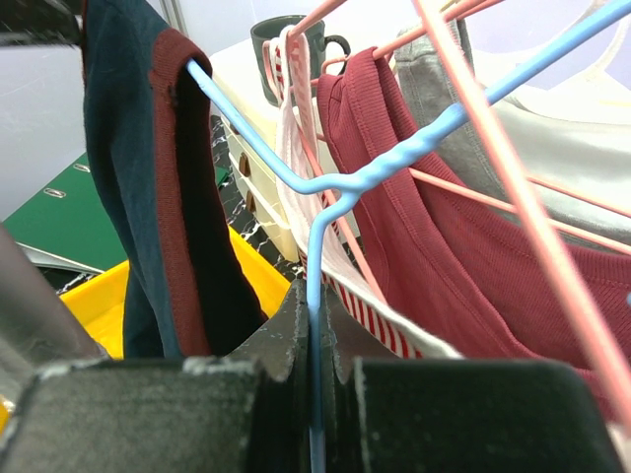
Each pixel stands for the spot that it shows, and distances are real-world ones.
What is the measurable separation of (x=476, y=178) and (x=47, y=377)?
208mm

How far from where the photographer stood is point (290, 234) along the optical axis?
59.5 centimetres

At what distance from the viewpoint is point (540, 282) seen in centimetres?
19.6

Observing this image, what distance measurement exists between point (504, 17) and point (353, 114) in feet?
1.533

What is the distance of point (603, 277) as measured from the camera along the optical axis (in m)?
0.178

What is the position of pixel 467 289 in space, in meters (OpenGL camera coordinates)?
(0.083, -0.027, -0.216)

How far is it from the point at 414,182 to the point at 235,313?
12.5cm

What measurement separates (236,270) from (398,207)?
3.88 inches

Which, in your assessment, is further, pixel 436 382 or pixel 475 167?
pixel 475 167

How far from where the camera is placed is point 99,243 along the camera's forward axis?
0.640 metres

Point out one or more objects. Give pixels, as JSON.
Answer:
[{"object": "blue hanger", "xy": [394, 163]}]

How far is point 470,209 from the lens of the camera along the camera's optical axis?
21.0 centimetres

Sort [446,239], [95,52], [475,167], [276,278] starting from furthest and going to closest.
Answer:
[276,278]
[446,239]
[475,167]
[95,52]

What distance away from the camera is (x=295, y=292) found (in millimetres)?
129

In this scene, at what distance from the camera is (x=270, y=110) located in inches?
19.02

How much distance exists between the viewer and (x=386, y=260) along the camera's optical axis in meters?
0.254

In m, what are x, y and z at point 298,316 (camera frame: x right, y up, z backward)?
(-0.006, -0.021, -0.107)

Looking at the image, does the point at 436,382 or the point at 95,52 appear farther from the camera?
the point at 95,52
